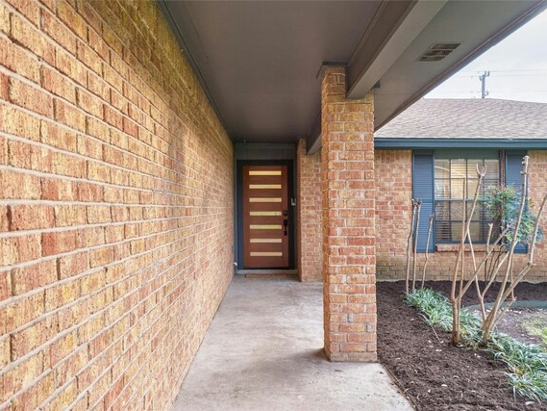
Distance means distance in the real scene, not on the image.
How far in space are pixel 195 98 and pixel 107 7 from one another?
6.82ft

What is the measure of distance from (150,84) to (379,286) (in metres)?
5.57

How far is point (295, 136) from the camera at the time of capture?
7.22 metres

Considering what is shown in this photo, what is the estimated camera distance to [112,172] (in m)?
1.64

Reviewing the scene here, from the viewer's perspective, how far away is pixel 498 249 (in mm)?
7064

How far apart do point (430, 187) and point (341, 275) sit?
4.67 meters

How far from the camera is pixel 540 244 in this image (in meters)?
7.30

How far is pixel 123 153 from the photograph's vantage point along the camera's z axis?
1776mm

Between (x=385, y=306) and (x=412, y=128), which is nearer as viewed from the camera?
(x=385, y=306)

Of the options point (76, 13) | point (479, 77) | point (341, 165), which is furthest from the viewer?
point (479, 77)

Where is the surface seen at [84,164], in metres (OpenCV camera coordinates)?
(-0.67, -0.15, 1.38)

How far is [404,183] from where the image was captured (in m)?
7.37

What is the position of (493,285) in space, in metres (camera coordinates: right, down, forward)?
(3.97, 1.44, 7.00)

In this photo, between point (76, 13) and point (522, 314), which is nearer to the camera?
point (76, 13)

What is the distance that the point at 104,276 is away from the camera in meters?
1.53

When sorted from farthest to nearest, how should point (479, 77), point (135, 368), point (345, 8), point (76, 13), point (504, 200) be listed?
point (479, 77)
point (504, 200)
point (345, 8)
point (135, 368)
point (76, 13)

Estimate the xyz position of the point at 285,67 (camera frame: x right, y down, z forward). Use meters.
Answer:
(0.12, -1.27, 3.58)

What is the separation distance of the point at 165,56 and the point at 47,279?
1.89m

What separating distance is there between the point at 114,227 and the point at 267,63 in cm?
234

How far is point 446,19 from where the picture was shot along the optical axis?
228 cm

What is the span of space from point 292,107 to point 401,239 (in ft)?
12.2

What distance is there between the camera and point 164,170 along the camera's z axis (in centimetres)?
251

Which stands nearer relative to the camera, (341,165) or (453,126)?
(341,165)
